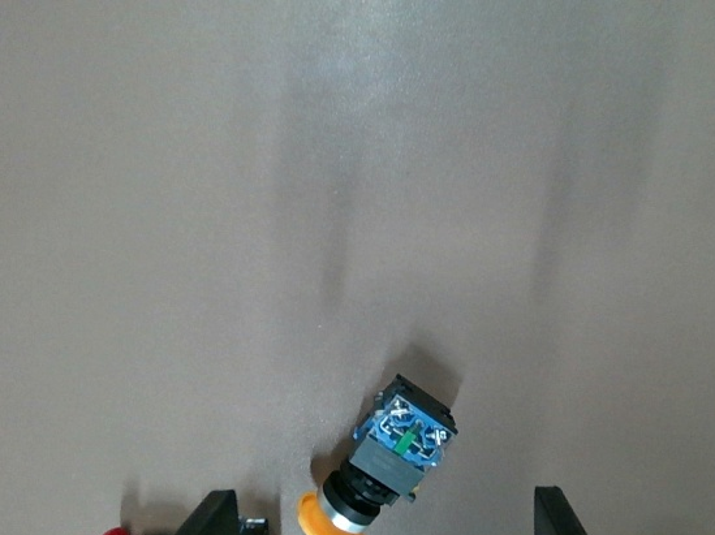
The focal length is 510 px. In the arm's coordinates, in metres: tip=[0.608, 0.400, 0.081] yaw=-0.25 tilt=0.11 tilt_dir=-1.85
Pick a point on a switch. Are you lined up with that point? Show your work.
Switch: pixel (384, 461)
Where the gripper would land: (393, 423)
Error right in the picture ~ -0.004 m
Error up in the picture ~ -0.017 m
Picture right, in the arm's axes = (cos(yaw), sin(yaw)) = (cos(-0.25), sin(-0.25)) = (0.969, -0.247)
Picture up, in the arm's axes = (-sin(yaw), cos(yaw)) = (0.247, 0.969)
Move = error right * picture right + error up * picture up = -0.004 * (0.969, -0.247) + (-0.017) * (0.247, 0.969) = (-0.008, -0.015) m
Target = tip + move = (0.608, 0.400) + (-0.008, -0.015) = (0.600, 0.385) m
Distance to move = sqrt((-0.008)**2 + (-0.015)**2) = 0.017 m
Lined up (within 0.02 m)? 0.017 < 0.02, so yes
